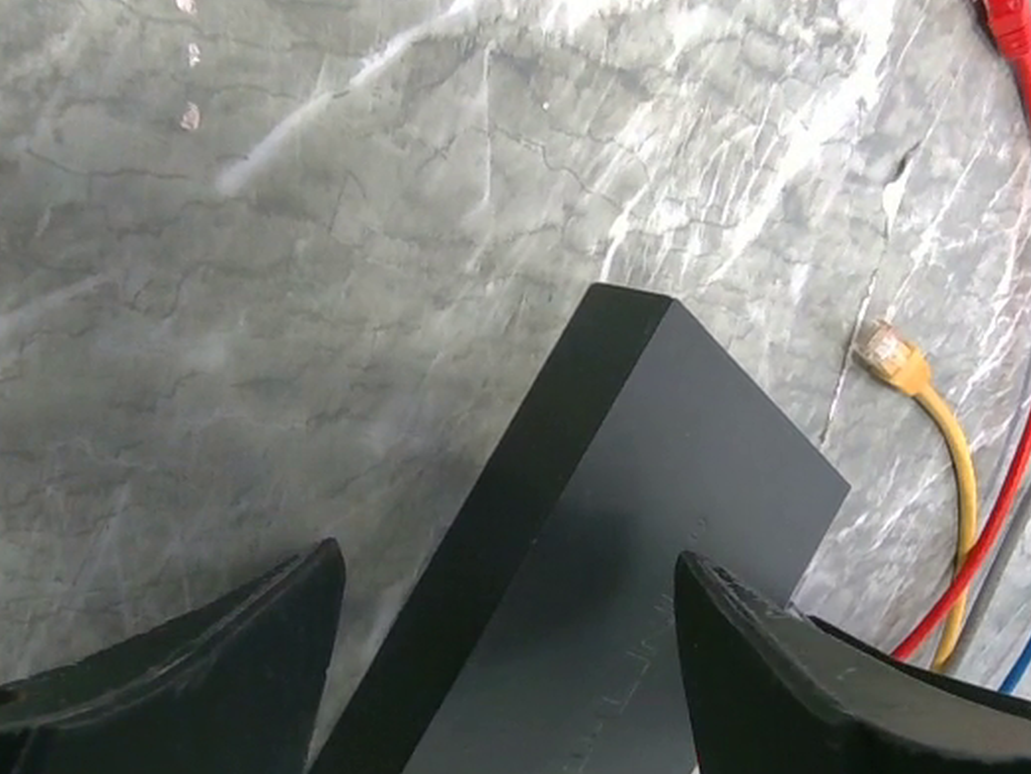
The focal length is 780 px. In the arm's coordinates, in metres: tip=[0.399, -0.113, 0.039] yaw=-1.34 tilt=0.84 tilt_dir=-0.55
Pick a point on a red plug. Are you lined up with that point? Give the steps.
Red plug: at (1016, 34)
Going straight down, the gripper lands at: (487, 553)
Offset right in the picture ≈ 0.197 m
Offset up in the picture ≈ 0.119 m
Picture right, in the arm's axes = (cos(yaw), sin(yaw)) = (cos(-1.34), sin(-1.34)) = (0.229, -0.973)
Picture up, in the arm's axes = (-sin(yaw), cos(yaw)) = (0.973, 0.229)
Move = offset right · picture right + offset up · picture up = 0.197 · (0.229, -0.973) + 0.119 · (0.973, 0.229) = (0.161, -0.164) m
New position = tip + move = (0.399, -0.113) + (0.161, -0.164) = (0.560, -0.277) m
Length of the move = √(0.161² + (-0.164)²) = 0.230 m
Lined up (within 0.02 m)? 0.230 ≥ 0.02, so no
